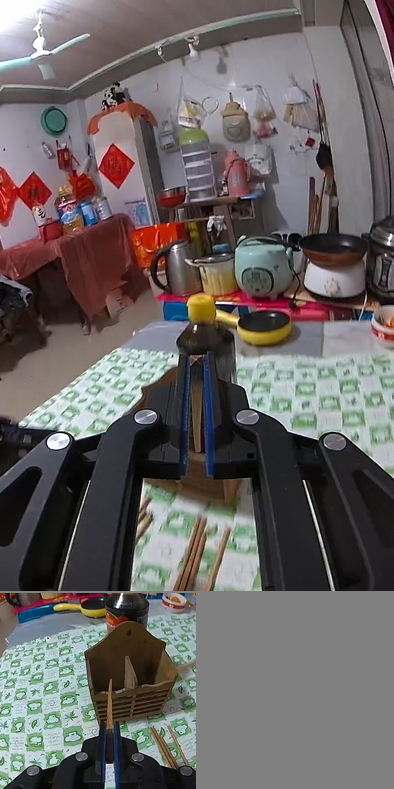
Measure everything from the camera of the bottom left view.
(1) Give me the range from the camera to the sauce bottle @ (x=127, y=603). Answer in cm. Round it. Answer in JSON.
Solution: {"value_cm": 21}
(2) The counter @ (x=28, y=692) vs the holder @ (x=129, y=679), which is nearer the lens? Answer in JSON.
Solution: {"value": "holder"}
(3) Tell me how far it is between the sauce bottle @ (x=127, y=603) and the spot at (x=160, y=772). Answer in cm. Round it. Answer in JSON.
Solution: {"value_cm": 23}
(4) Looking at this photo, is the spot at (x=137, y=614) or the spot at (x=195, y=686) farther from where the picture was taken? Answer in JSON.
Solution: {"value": "spot at (x=195, y=686)"}
